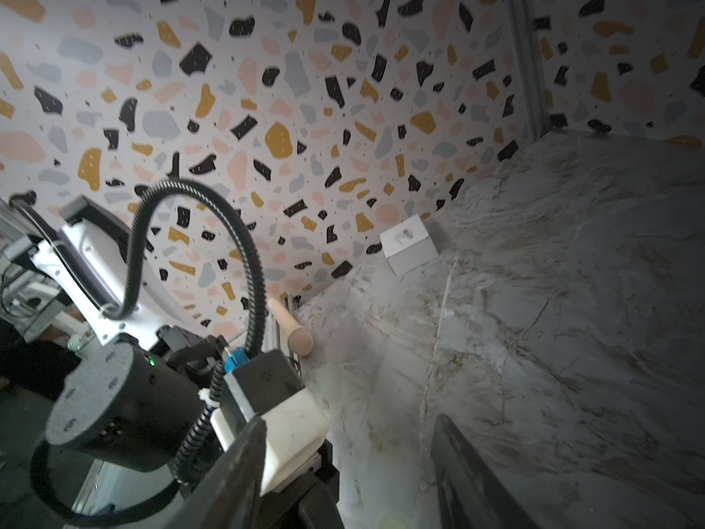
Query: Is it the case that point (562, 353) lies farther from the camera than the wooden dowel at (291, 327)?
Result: no
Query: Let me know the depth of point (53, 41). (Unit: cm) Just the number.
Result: 46.8
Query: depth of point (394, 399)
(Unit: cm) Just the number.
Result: 42.1
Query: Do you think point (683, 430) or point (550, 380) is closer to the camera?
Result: point (683, 430)
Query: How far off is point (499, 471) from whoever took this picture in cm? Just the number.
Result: 30.9
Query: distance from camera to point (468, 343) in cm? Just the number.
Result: 42.1
